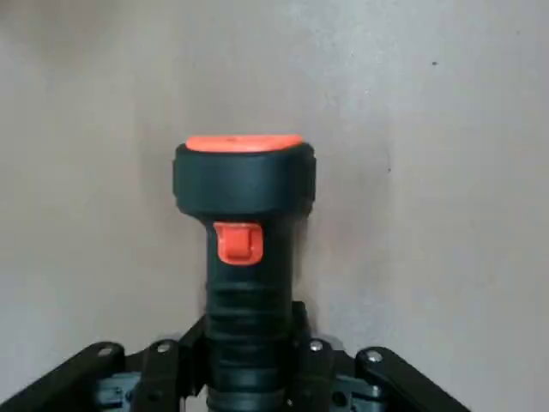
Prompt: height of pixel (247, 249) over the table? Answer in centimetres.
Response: 7.4 cm

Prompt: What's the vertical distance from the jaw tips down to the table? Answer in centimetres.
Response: 3.5 cm

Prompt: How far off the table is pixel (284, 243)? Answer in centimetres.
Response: 6.3 cm

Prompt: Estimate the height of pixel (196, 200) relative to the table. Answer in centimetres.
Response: 7.8 cm

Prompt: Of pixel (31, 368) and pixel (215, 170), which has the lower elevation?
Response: Pixel (31, 368)

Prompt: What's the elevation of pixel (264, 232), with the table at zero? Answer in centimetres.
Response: 7.0 cm

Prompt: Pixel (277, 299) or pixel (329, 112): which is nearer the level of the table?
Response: Pixel (329, 112)

